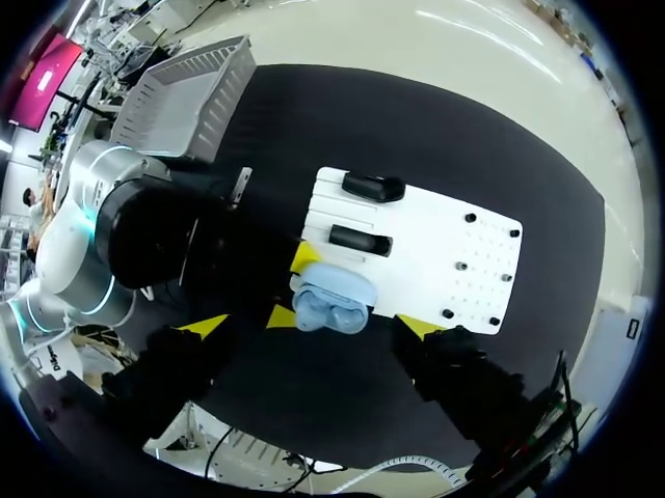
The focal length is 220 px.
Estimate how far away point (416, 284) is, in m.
0.24
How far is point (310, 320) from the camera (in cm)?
12.7
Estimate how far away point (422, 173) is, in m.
0.25
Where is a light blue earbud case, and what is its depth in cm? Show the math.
Position in the image: (333, 301)
Opposite edges: (294, 290), (368, 314)
Size in the image = √((368 - 294)² + (314 - 290)²) = 78 px
Real size ≈ 4.8 cm
Distance from the camera = focal length · real size / size in the image = 220 · 4.8 / 78 = 13.5 cm
